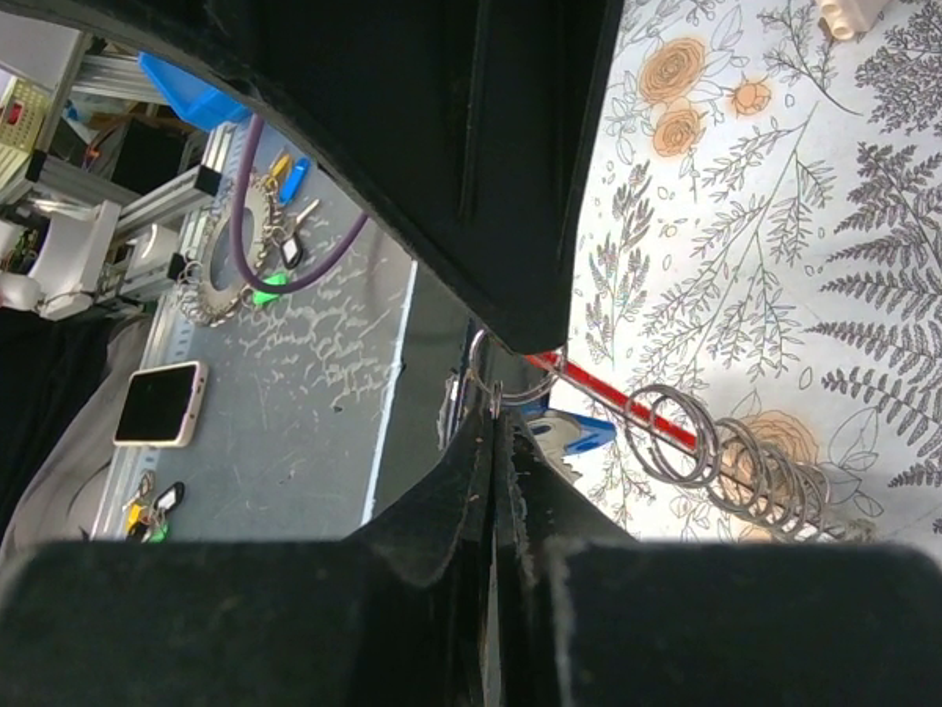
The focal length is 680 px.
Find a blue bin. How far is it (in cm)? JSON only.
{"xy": [203, 106], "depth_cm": 72.2}
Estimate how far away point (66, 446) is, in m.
0.892
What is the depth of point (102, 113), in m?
2.893
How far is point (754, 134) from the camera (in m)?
0.318
